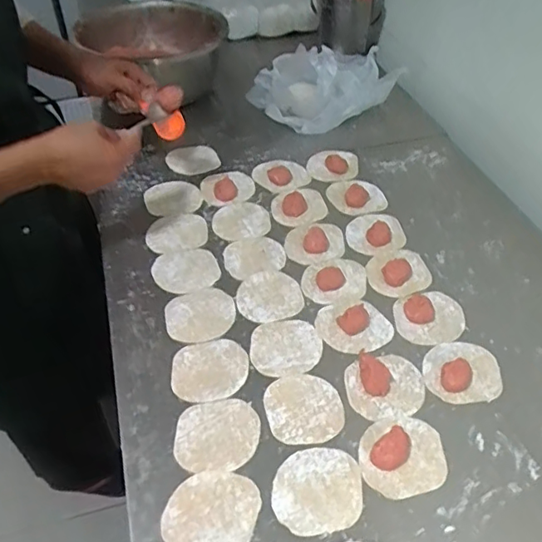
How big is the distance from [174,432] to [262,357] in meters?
0.130

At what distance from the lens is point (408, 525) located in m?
0.499

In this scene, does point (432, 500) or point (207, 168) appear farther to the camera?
point (207, 168)

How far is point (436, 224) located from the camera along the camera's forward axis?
803 mm

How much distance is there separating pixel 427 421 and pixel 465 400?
5.2cm

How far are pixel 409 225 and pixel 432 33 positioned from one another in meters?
0.395

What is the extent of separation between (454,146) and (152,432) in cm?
68.2

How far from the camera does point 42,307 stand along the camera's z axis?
97.1 centimetres

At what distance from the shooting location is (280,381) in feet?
2.022

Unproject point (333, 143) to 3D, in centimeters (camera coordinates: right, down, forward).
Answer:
(11.1, -22.6, 97.0)

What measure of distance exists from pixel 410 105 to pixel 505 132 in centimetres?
18.6

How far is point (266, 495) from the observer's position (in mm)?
522

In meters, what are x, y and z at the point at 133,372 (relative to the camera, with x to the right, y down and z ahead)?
(-0.157, 0.115, 0.625)

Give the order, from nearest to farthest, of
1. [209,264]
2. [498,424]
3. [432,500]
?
[432,500], [498,424], [209,264]

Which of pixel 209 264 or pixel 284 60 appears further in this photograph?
pixel 284 60

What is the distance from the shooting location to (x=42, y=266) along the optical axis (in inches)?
34.77

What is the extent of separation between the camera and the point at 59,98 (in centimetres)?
93.9

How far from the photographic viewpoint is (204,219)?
2.689ft

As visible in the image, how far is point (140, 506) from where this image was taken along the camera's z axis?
51.7 centimetres

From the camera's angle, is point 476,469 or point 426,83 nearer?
point 476,469

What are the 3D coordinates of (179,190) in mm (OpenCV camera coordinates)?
(-143, -126, 858)

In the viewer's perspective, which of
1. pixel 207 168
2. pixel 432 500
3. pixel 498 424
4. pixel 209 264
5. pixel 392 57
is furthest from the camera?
pixel 392 57

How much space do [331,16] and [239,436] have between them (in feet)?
3.014
